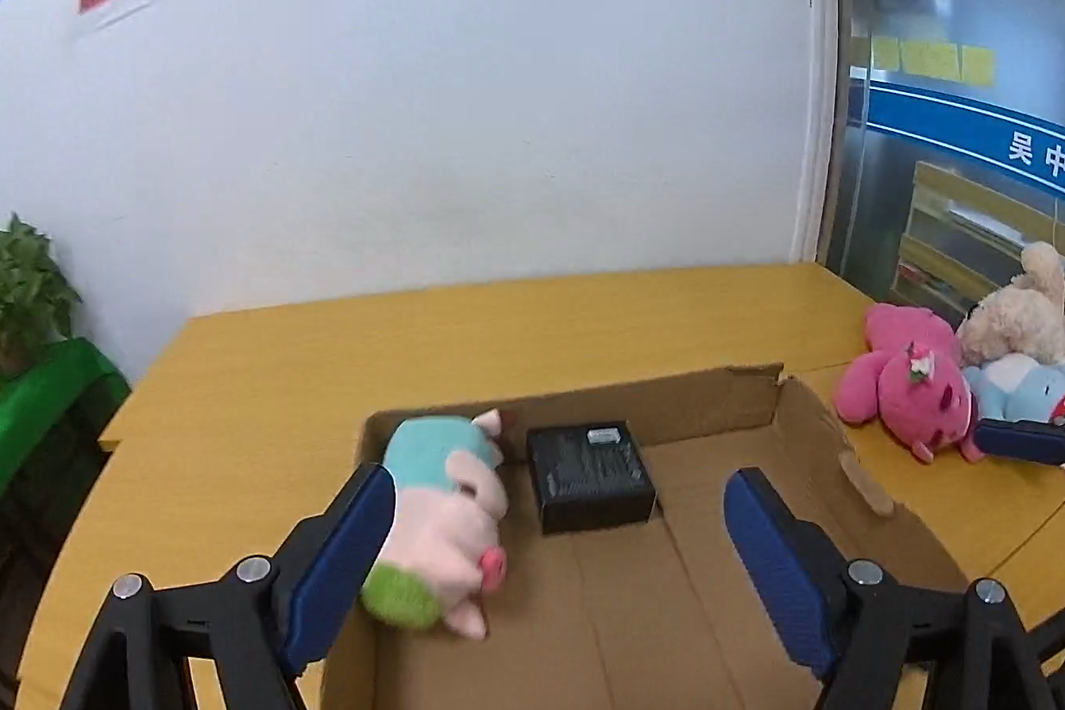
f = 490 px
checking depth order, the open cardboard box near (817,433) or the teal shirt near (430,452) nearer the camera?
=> the teal shirt
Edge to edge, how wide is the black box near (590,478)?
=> ~10.2 cm
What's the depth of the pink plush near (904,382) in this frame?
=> ~45.6 cm
